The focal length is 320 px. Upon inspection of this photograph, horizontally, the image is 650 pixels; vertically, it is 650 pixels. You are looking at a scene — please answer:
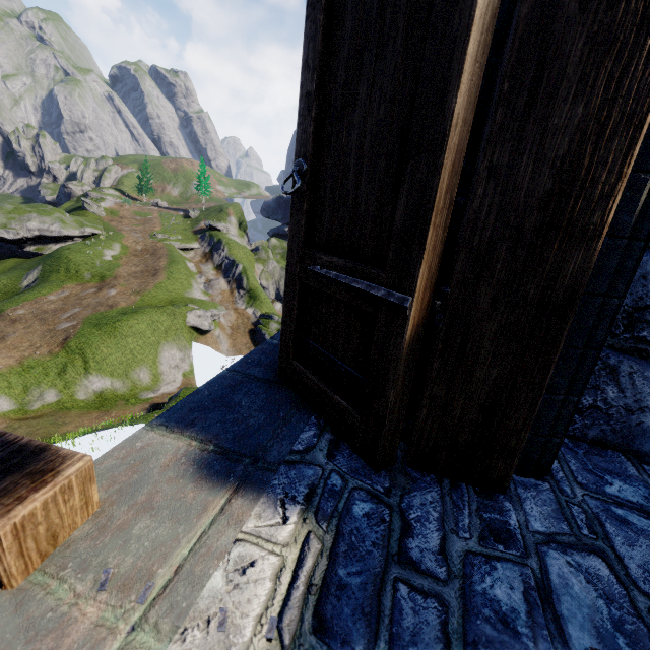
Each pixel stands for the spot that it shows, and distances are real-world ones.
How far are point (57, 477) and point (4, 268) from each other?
63434mm

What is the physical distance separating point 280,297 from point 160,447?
61.7m

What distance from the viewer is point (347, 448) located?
1.32 metres

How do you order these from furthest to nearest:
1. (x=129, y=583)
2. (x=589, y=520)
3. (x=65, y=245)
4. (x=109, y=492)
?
(x=65, y=245), (x=589, y=520), (x=109, y=492), (x=129, y=583)

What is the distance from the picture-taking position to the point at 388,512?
41.6 inches

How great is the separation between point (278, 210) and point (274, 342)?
77260 mm

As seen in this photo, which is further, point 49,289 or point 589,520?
point 49,289

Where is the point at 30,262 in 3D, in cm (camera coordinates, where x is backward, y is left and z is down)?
(-4494, 4065, -864)

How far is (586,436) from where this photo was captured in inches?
61.1

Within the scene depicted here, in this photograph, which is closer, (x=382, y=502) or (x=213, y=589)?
(x=213, y=589)

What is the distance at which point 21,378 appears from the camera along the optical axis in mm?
28016

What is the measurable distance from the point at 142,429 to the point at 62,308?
44293mm

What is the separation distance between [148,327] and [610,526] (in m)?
39.3

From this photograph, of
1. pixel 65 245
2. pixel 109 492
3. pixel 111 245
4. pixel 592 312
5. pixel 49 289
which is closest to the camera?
pixel 109 492

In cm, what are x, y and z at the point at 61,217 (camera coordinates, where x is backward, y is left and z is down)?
(-4984, 4042, -1643)

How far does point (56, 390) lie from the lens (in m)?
28.8

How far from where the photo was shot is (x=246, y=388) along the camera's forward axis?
5.38 feet

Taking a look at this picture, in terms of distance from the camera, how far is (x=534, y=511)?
1.14m

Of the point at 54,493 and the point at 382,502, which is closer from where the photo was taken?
the point at 54,493

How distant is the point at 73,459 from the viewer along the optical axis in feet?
2.86

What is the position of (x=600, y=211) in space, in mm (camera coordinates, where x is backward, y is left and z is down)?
(-874, -742, -305)

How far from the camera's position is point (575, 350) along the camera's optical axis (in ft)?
3.63

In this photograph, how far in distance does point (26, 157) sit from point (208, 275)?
67708 mm
